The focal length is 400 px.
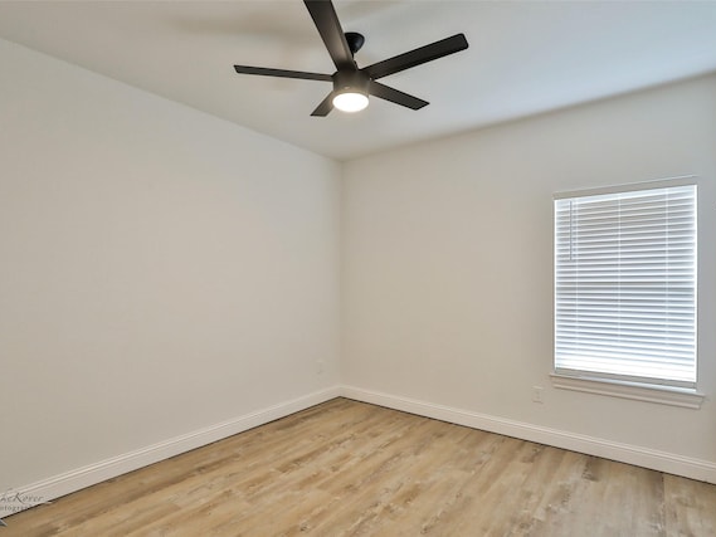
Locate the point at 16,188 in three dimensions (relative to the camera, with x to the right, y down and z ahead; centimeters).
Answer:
(-203, -48, 234)

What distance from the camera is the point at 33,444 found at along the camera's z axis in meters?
2.39

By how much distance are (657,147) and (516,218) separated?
42.1 inches

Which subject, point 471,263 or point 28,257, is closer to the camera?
point 28,257

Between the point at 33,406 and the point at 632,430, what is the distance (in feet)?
13.3

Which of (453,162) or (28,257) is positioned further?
(453,162)

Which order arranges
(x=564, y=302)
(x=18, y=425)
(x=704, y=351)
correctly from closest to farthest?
(x=18, y=425) → (x=704, y=351) → (x=564, y=302)

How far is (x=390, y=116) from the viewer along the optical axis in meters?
3.41

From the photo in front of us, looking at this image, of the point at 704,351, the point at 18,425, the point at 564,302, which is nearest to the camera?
the point at 18,425

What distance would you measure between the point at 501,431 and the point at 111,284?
3.36m

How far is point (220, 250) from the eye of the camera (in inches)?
136

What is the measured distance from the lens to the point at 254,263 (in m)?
3.75

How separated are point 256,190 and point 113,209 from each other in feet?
4.23

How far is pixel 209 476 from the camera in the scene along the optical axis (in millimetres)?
2777

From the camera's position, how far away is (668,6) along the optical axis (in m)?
2.07

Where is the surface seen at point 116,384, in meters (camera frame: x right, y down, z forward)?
(-1.69, 0.81, 2.76)

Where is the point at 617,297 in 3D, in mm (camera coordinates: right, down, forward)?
(1968, 220, 3091)

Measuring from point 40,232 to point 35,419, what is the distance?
1.14m

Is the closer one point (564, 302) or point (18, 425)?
point (18, 425)

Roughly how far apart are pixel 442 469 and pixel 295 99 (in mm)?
2962

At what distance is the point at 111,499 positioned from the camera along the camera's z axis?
246 centimetres

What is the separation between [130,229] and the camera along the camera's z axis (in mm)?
2856

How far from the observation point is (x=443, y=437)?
3505 mm
